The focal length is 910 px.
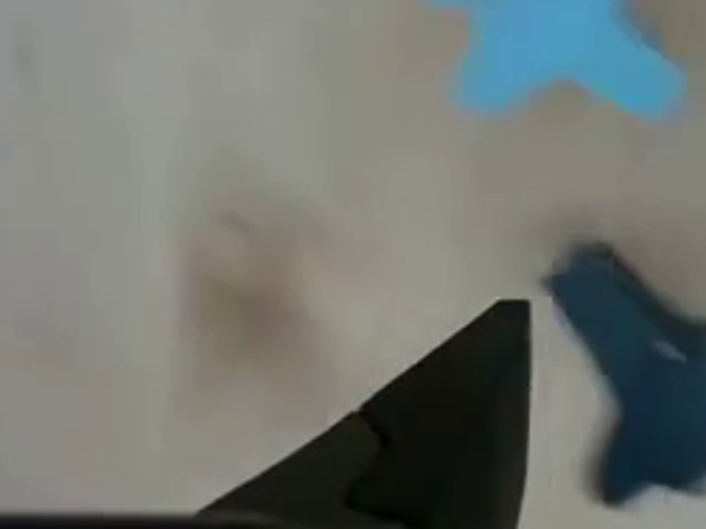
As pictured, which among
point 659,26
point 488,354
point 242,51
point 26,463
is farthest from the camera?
point 26,463

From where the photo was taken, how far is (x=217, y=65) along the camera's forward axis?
0.198m

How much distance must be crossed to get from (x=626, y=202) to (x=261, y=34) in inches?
3.35

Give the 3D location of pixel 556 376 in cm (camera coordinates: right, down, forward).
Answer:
(4.8, 2.6, 21.2)

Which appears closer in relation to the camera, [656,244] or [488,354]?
[488,354]

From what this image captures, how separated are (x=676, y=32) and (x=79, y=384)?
0.527ft

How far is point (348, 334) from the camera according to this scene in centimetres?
21.7

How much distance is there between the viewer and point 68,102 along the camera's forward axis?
208mm

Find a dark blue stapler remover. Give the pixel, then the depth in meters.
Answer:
(659, 415), 0.175 meters

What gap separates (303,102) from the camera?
0.198 m

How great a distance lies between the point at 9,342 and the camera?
0.772 ft

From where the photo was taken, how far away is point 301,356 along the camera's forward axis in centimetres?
22.2

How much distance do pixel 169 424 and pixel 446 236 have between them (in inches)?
3.29

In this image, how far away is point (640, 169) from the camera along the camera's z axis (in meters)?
0.188

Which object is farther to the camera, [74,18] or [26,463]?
[26,463]

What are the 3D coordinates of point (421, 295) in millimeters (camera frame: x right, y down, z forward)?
(16, 7, 210)

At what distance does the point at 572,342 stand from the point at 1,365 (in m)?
0.134

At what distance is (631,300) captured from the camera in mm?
183

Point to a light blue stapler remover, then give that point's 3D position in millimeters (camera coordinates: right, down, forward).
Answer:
[544, 20], at (31, -40, 143)
